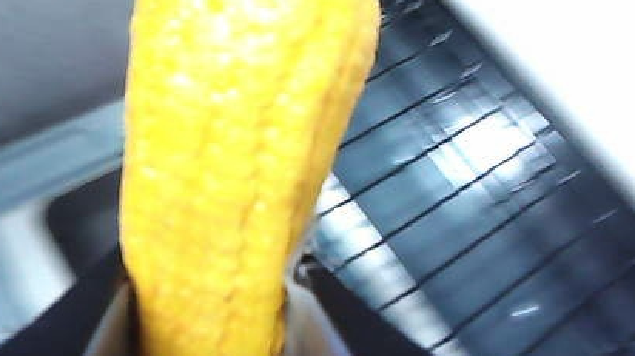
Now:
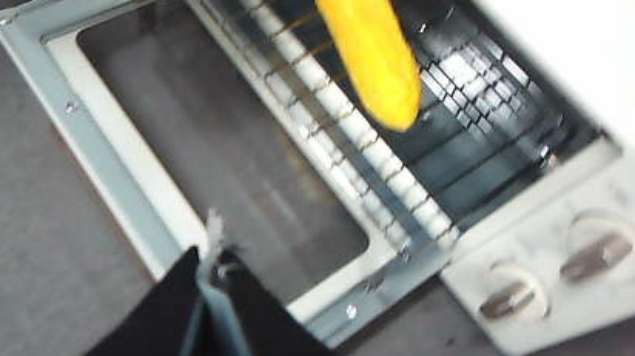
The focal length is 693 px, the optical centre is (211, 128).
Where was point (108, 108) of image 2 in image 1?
hidden
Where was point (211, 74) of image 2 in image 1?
hidden
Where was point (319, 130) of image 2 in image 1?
hidden
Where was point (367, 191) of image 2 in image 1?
out of view
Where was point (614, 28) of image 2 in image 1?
out of view
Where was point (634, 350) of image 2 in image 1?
out of view
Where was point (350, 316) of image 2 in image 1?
out of view
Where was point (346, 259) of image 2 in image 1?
out of view
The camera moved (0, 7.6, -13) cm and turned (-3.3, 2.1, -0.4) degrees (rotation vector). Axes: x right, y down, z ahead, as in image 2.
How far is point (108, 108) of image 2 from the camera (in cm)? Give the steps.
Same point in image 1: hidden, so can't triangulate
Depth ≈ 43.6 cm
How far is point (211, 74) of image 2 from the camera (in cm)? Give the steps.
Same point in image 1: hidden, so can't triangulate
Depth ≈ 50.9 cm
